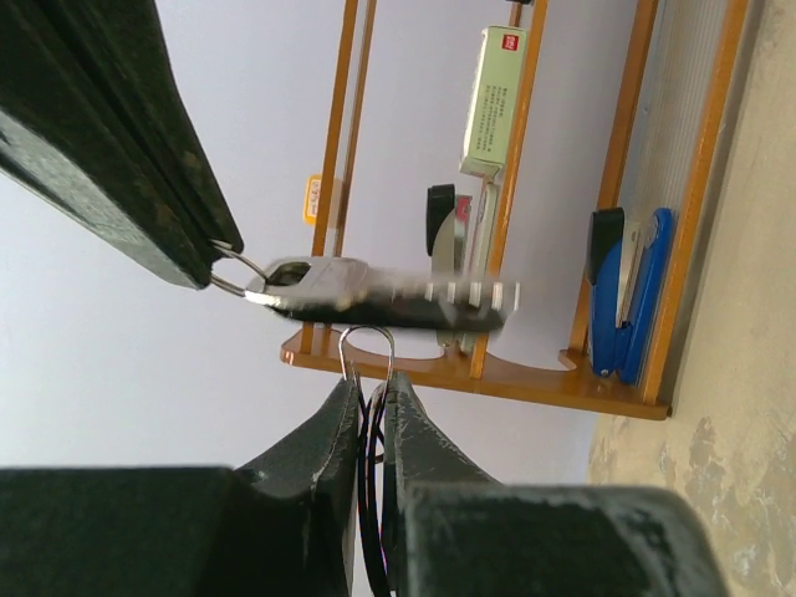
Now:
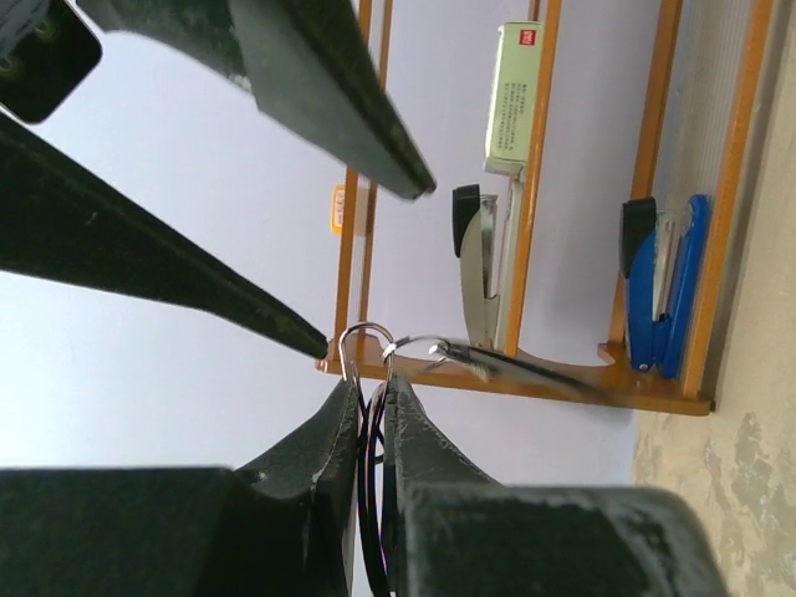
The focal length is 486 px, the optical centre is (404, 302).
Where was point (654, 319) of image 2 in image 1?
[617, 325]
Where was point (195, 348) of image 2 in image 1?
[148, 338]
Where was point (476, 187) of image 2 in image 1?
[452, 186]
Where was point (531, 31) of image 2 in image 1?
[514, 37]
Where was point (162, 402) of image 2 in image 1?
[107, 393]
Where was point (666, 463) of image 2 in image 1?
[620, 466]
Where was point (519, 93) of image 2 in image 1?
[499, 96]
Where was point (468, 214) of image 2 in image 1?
[442, 213]
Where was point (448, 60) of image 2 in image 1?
[427, 60]
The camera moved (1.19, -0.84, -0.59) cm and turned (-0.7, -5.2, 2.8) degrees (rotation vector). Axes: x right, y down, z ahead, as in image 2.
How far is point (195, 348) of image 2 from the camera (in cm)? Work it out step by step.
Same point in image 1: (148, 338)
Lens distortion: small
Without the rotation = (148, 338) rotated by (0.7, 5.2, -2.8) degrees = (204, 342)
Parallax in x = 204 - 195 = 9 px, too small to triangulate
Depth: about 59.2 cm
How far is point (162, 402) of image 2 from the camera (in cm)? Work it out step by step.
Same point in image 1: (107, 393)
Lens distortion: small
Without the rotation = (107, 393) rotated by (0.7, 5.2, -2.8) degrees = (169, 395)
Parallax in x = 169 - 162 = 7 px, too small to triangulate
Depth: about 60.2 cm
